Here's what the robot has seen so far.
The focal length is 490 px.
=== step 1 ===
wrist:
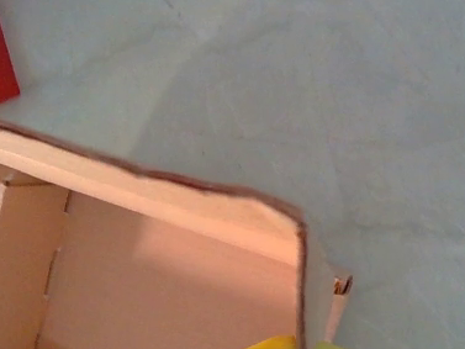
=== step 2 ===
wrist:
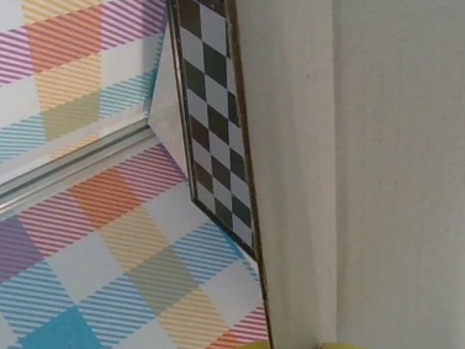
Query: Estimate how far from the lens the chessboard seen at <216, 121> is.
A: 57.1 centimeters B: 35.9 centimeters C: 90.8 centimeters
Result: A
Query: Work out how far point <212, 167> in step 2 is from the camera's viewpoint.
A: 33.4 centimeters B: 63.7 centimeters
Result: B
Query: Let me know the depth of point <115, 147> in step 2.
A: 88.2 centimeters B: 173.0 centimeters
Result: A
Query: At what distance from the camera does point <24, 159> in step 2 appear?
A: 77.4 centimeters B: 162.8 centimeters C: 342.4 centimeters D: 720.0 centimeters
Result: A
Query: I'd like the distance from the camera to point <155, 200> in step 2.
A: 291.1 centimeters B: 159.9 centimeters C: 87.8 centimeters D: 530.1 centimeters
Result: C
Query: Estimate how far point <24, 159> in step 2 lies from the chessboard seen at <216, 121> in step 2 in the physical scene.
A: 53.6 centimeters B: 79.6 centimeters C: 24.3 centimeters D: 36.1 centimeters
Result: D
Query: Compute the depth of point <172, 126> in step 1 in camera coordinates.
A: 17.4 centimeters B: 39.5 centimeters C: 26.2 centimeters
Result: C
